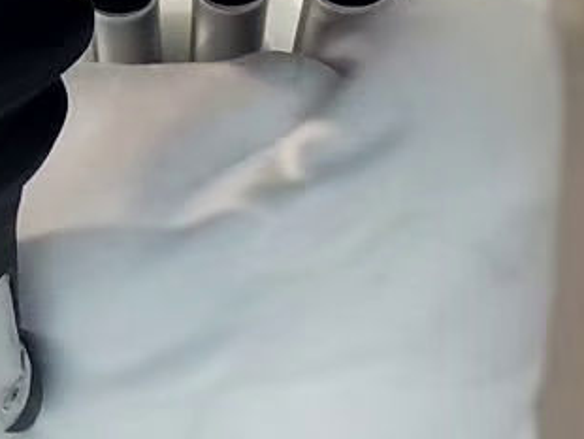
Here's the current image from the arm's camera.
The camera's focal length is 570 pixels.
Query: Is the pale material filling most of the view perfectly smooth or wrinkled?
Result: Wrinkled, with soft folds
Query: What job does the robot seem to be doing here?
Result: It seems to be handling or spreading out a piece of pale, cloth-like material.
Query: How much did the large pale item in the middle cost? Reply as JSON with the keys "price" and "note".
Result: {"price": null, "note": "The price can't be told from the photo."}
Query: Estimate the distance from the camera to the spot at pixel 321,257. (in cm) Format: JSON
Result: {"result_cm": 13.3}
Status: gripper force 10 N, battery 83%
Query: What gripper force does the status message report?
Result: 10 N
